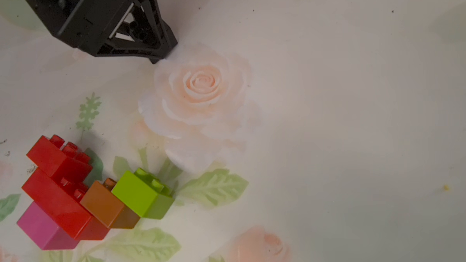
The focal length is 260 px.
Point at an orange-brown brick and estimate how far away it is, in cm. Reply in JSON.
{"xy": [98, 200], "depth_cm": 19.3}
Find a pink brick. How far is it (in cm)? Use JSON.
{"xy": [36, 223], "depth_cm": 19.7}
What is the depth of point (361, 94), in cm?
22.2
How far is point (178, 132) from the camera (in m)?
0.234
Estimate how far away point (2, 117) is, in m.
0.263
